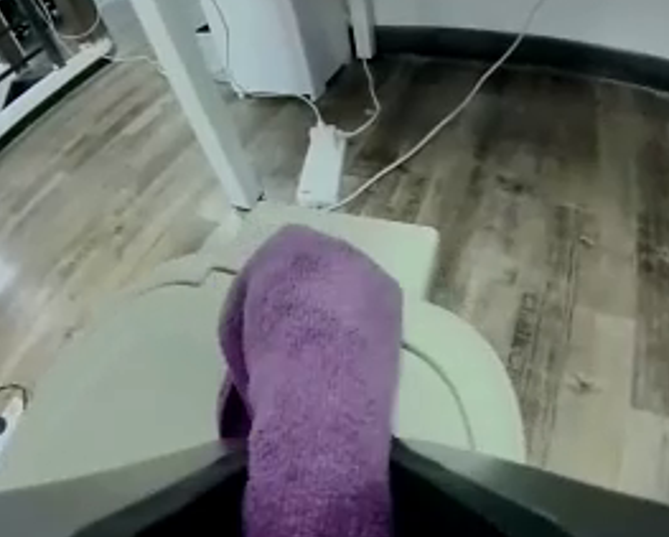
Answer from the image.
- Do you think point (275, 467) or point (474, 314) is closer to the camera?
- Point (275, 467) is the nearer one.
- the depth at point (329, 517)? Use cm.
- I'd say 7.3 cm.
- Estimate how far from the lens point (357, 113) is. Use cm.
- That's 95.4 cm.
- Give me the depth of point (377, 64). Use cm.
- The camera is 110.1 cm from point (377, 64).
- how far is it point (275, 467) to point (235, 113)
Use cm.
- I'd say 116.0 cm.
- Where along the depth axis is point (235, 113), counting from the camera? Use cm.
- Maybe 108.1 cm.
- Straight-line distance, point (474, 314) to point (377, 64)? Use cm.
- That's roughly 88.6 cm.
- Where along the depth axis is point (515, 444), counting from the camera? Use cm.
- Looks like 11.6 cm.
